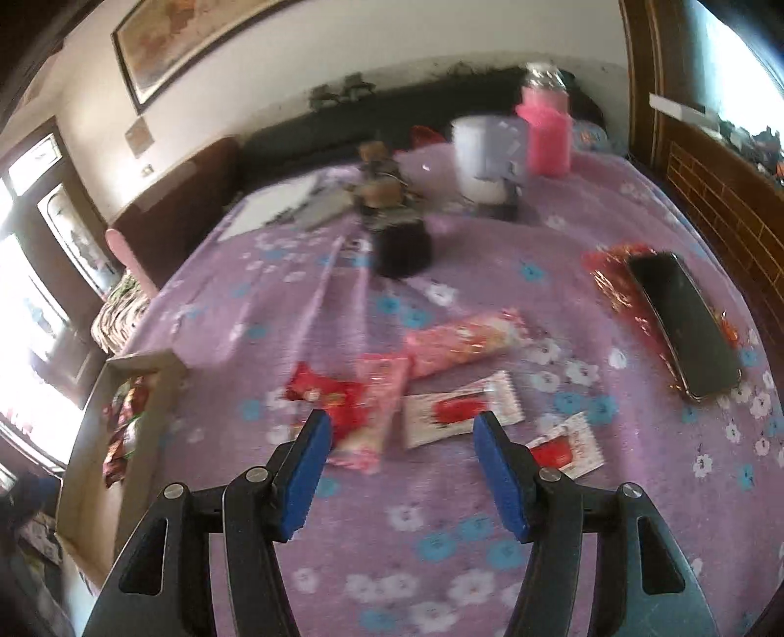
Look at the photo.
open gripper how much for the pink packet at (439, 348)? Approximately 3.3 centimetres.
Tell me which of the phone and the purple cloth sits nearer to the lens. The purple cloth.
